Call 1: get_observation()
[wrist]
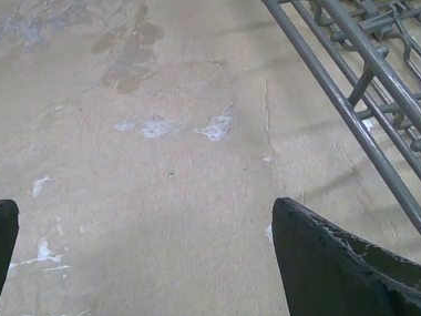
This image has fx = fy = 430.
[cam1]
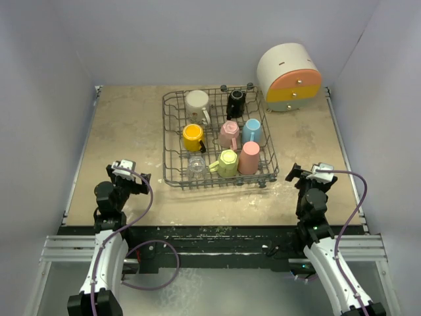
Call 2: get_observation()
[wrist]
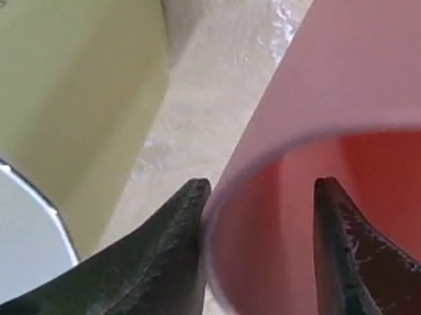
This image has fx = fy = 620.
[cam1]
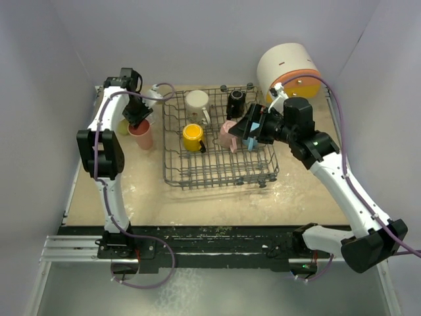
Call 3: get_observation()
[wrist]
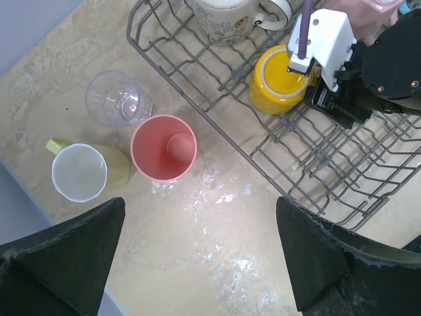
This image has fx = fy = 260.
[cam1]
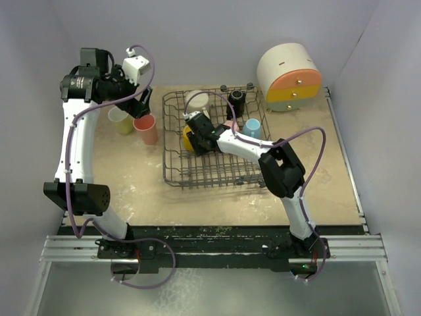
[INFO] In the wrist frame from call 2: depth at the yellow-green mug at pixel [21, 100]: 0.16 m
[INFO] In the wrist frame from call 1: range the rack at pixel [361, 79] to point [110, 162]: 0.14 m
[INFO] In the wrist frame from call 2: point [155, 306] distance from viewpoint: 0.09 m
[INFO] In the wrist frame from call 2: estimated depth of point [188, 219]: 0.12 m
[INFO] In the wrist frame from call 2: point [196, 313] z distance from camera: 0.13 m
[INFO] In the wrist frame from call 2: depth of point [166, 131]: 0.29 m
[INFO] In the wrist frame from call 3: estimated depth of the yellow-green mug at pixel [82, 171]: 0.40 m
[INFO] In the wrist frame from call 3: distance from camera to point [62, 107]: 0.47 m
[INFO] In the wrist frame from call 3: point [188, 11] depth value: 0.45 m
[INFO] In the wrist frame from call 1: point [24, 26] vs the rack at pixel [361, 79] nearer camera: the rack at pixel [361, 79]
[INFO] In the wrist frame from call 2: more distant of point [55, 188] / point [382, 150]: point [382, 150]
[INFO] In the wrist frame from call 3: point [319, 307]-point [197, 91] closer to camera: point [319, 307]
